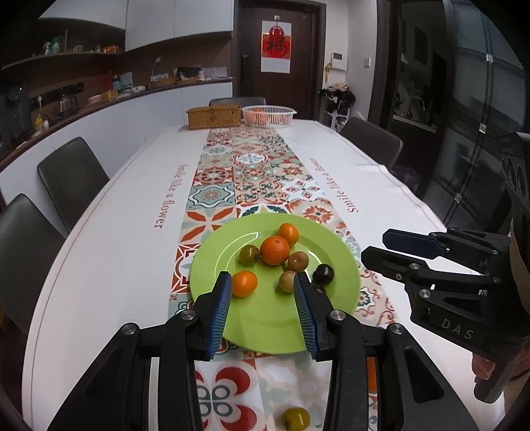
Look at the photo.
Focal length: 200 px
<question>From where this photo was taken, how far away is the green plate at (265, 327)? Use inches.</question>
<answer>About 7.8 inches</answer>
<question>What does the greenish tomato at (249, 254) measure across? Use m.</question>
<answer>About 0.027 metres</answer>
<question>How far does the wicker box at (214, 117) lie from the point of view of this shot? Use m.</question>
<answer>About 0.829 metres</answer>
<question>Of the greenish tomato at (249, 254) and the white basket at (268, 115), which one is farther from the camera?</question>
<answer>The white basket</answer>
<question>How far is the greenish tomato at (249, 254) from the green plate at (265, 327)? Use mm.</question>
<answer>About 95 millimetres</answer>
